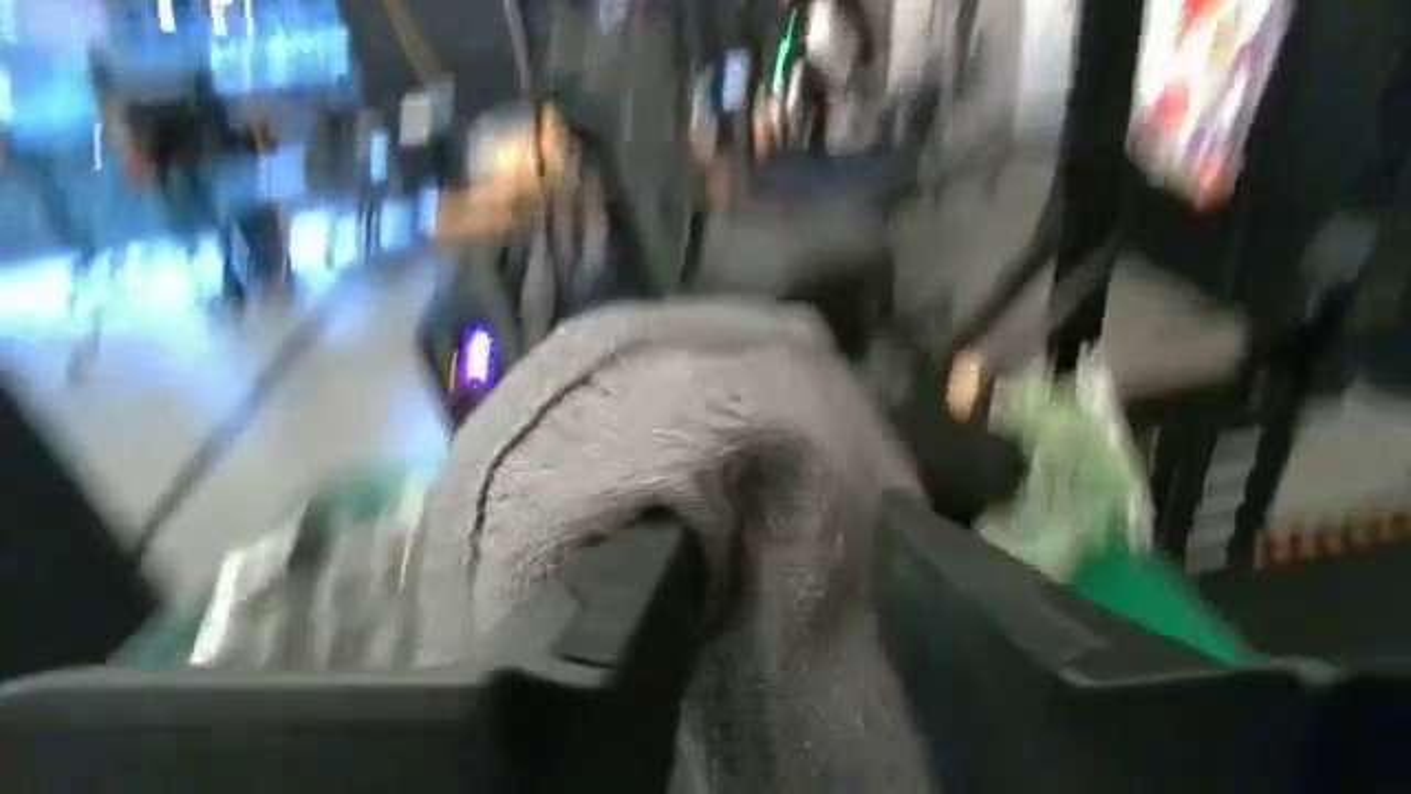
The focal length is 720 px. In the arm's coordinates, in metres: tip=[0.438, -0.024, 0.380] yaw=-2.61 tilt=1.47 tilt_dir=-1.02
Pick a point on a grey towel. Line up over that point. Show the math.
Grey towel: at (728, 420)
Going straight down, the gripper lands at: (783, 560)
Error right in the picture ≈ -0.005 m
Error up in the picture ≈ 0.005 m
Picture right, in the arm's axes = (cos(yaw), sin(yaw)) = (cos(-2.61), sin(-2.61)) = (-0.862, -0.507)
Picture up, in the arm's axes = (-sin(yaw), cos(yaw)) = (0.507, -0.862)
Move = error right × picture right + error up × picture up = -0.005 × (-0.862, -0.507) + 0.005 × (0.507, -0.862) = (0.007, -0.002) m
Target = tip + move = (0.438, -0.024) + (0.007, -0.002) = (0.445, -0.026) m
Distance to move = √(0.007² + (-0.002)²) = 0.007 m
Already lined up (within 0.02 m)? 0.007 < 0.02, so yes
